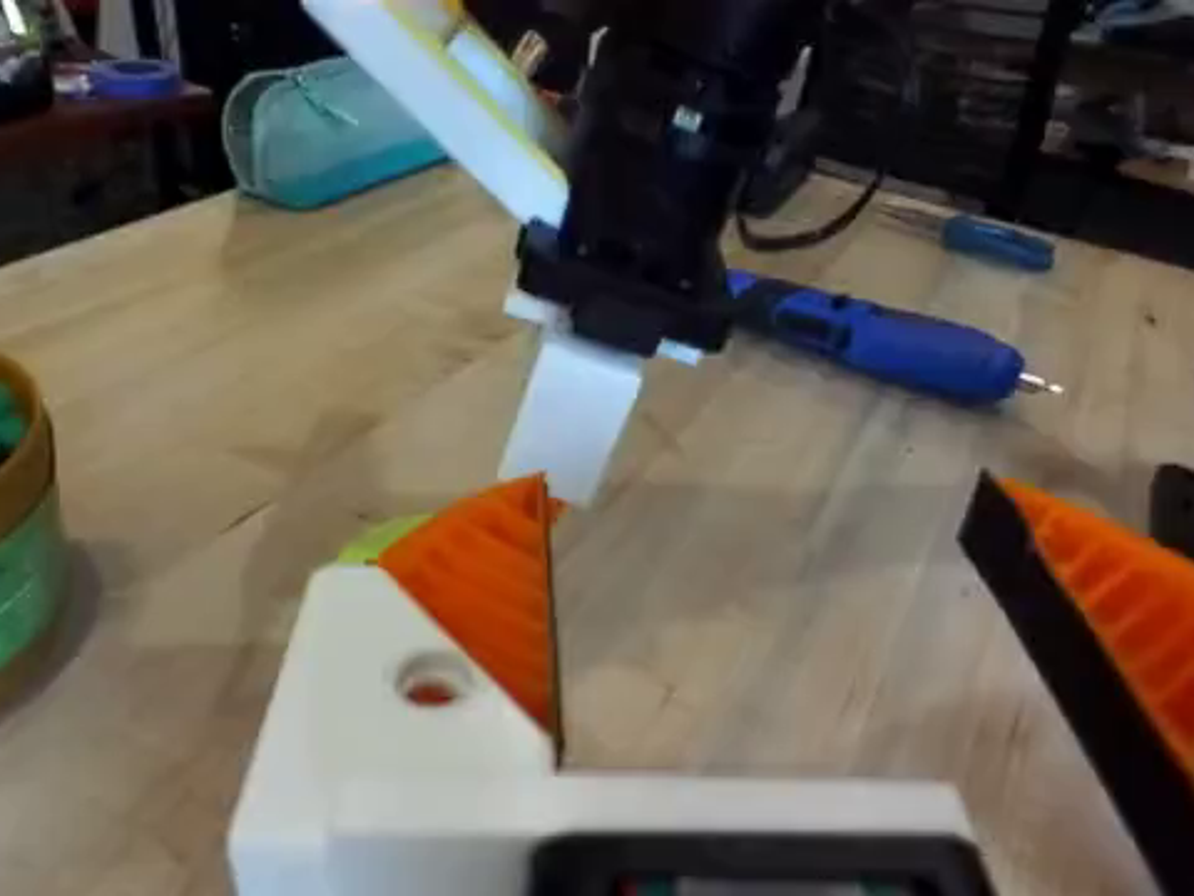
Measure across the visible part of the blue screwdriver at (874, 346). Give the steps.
Physical span ≈ 4.7 cm
Opposite edges: (866, 378), (886, 306)
Span in the image = √((886 - 866)² + (378 - 306)²) = 75 px
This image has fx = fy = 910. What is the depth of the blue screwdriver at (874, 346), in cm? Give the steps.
Distance = focal length · physical span / span in the image = 910 · 4.7 / 75 = 57.0 cm
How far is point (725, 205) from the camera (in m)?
0.273
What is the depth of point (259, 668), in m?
0.352
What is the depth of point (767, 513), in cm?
46.4
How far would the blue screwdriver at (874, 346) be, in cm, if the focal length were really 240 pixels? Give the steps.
Distance = focal length · physical span / span in the image = 240 · 4.7 / 75 = 15.0 cm
